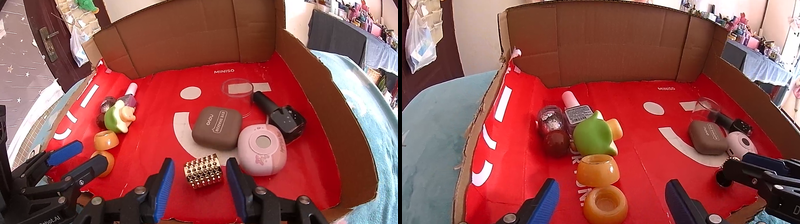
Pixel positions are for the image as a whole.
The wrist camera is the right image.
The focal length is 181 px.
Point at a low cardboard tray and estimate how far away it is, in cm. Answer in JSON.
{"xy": [613, 44], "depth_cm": 24.9}
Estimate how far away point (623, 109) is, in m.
0.243
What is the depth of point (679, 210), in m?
0.085
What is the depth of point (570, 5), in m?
0.190
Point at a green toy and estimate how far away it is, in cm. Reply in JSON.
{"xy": [594, 136], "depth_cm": 16.2}
